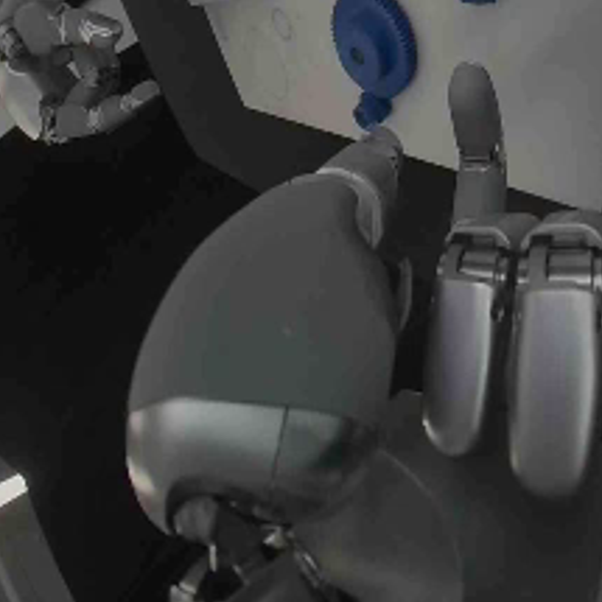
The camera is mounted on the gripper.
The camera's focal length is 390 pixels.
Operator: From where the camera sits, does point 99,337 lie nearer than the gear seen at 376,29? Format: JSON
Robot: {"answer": false}
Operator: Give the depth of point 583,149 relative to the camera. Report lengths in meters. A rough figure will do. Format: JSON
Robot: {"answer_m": 0.14}
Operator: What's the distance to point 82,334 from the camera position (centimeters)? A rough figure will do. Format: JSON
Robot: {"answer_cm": 145}
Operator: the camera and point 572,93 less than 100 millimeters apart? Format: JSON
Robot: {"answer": false}
